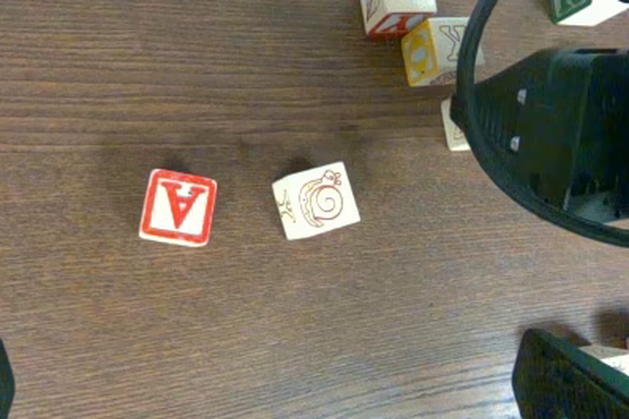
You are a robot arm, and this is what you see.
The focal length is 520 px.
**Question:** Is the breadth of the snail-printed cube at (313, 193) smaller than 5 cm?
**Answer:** Yes

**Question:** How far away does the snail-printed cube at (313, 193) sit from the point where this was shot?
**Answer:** I'd say 24.4 cm.

